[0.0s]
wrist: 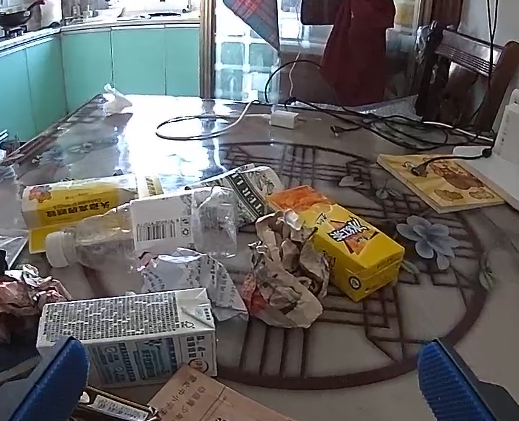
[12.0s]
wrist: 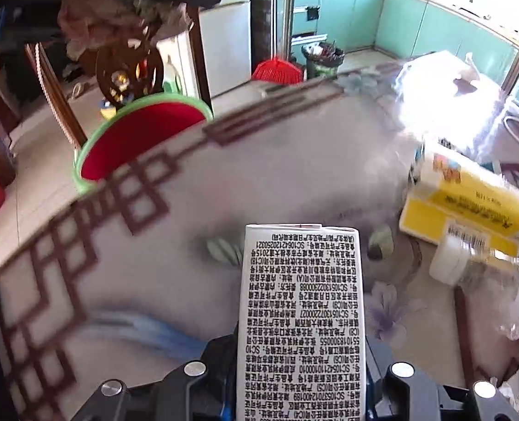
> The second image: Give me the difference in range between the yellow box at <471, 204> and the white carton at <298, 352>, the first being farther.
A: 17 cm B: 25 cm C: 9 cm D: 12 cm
C
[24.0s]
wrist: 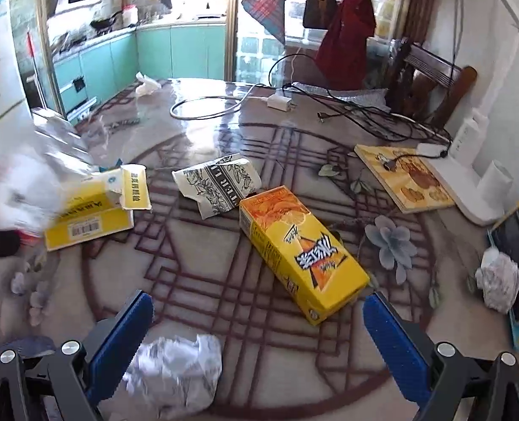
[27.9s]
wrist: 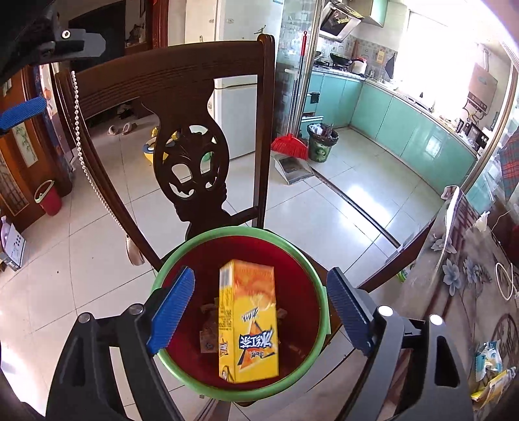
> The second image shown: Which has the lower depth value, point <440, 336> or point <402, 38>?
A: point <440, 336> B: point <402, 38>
A
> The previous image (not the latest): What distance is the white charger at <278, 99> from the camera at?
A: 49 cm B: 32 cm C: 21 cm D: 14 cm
A
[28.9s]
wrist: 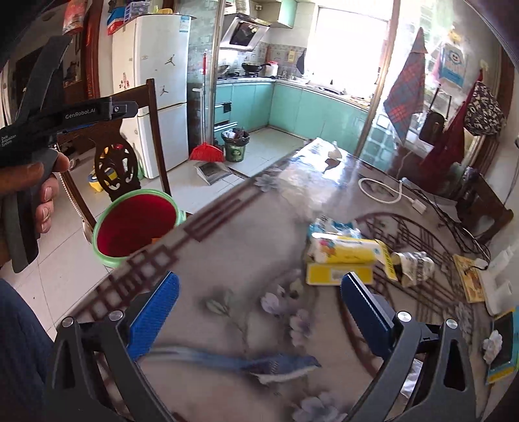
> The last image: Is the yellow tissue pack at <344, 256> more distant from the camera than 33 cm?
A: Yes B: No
B
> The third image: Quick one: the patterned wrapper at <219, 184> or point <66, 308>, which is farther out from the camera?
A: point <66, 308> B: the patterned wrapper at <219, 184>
B
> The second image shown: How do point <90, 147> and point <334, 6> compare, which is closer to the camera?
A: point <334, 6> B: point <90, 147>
B
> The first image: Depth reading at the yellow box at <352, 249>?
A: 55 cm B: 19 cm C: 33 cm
C
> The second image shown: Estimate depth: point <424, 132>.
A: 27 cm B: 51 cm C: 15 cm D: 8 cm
A
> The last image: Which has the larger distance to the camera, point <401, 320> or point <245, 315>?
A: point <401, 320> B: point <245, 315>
B
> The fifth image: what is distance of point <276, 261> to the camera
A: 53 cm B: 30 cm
B
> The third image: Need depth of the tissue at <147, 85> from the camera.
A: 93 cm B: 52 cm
B
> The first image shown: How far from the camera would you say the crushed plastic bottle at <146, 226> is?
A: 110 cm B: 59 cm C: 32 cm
C
